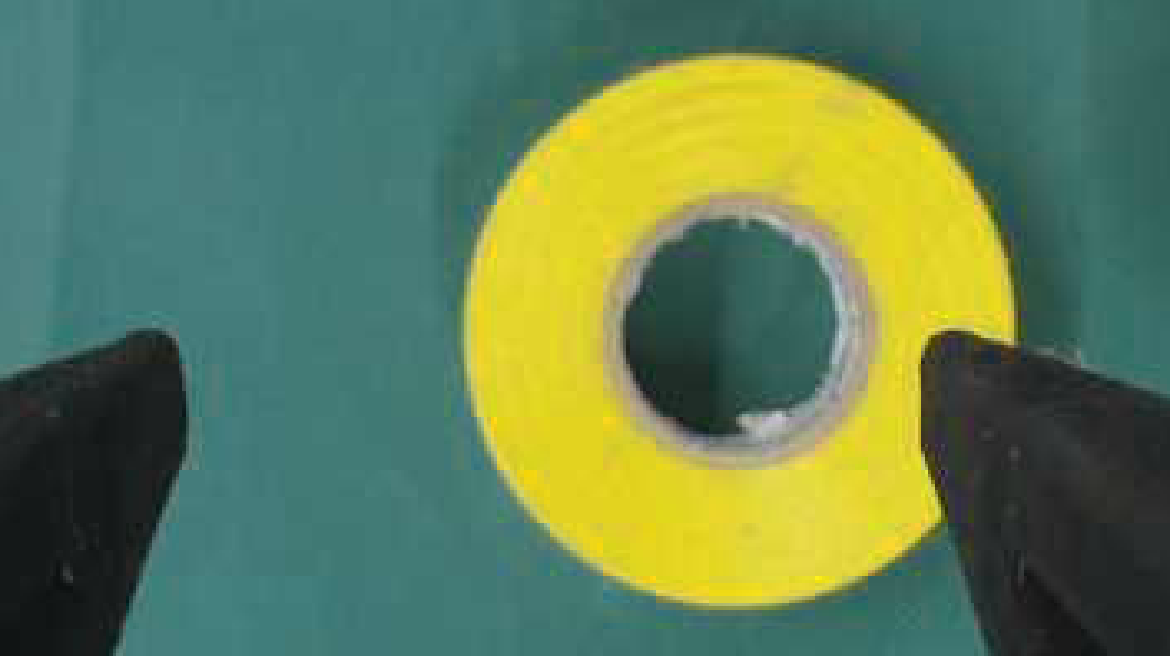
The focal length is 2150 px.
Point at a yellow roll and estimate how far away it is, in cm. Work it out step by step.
Location: (734, 332)
Endpoints: (623, 578), (835, 74)
Apparent span = sqrt((835 - 623)^2 + (578 - 74)^2) = 547 px
Physical span: about 7.2 cm
Distance from the camera = focal length * physical span / apparent span = 2150 * 7.2 / 547 = 28.3 cm
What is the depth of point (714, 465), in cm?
28.6
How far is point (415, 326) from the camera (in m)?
0.30
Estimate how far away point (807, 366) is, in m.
0.30
